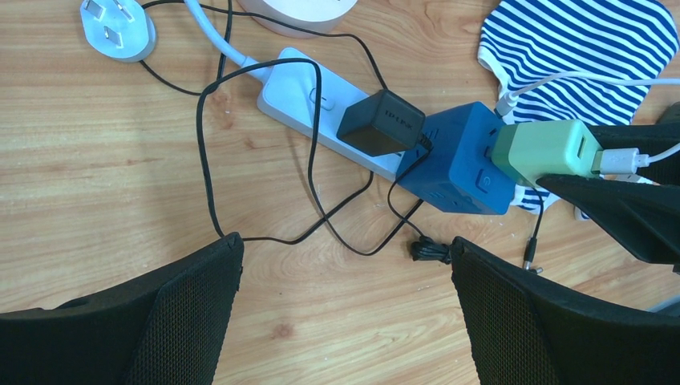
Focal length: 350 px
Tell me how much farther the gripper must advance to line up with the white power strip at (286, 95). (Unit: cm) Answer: 11.5 cm
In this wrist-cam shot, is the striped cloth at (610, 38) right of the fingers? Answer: yes
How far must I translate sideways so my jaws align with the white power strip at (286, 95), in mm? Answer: 41 mm to the left
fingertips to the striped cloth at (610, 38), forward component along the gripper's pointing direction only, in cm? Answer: 28.4 cm
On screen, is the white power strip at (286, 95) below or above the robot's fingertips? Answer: above
